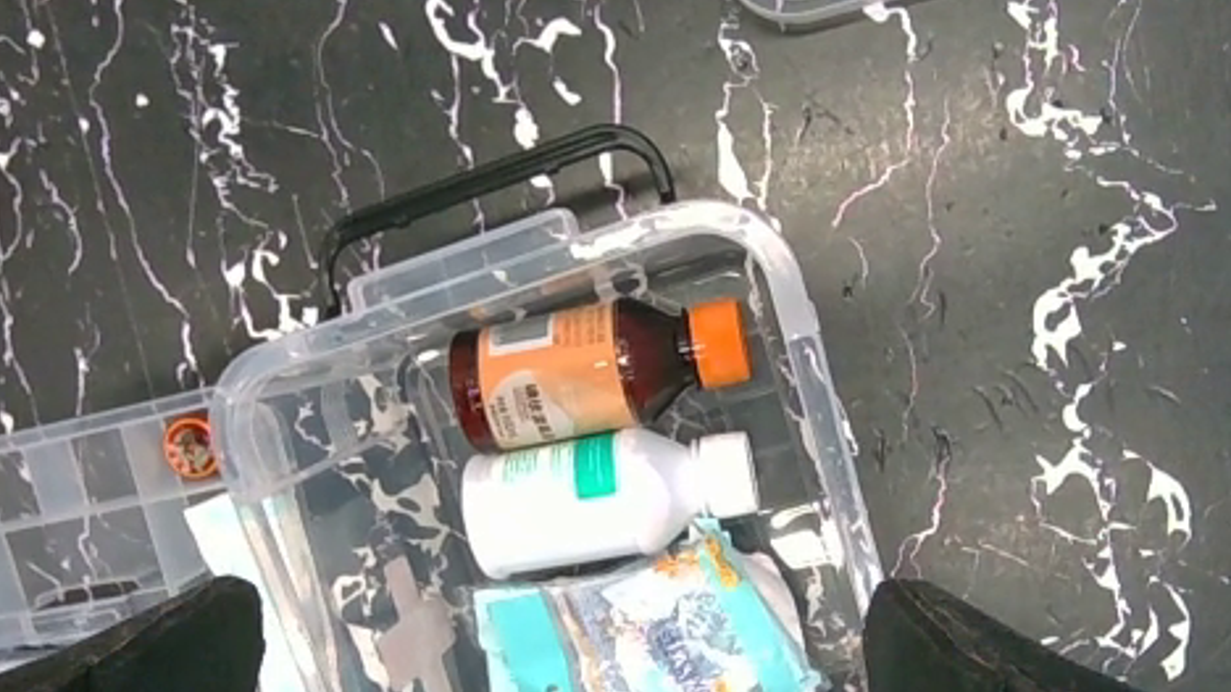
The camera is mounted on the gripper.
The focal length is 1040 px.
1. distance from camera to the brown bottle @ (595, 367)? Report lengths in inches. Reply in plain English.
The brown bottle @ (595, 367) sits 13 inches from the camera.
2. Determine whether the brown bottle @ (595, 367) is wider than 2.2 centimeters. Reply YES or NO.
YES
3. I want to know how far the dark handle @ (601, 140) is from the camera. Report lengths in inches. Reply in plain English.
From the viewpoint of this photo, the dark handle @ (601, 140) is 14 inches away.
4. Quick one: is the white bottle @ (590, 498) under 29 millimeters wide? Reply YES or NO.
NO
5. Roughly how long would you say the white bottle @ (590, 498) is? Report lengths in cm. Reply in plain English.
Tip to tip, the white bottle @ (590, 498) measures about 10 centimeters.
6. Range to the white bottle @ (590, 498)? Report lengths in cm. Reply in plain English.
In camera coordinates, the white bottle @ (590, 498) has a depth of 35 centimeters.
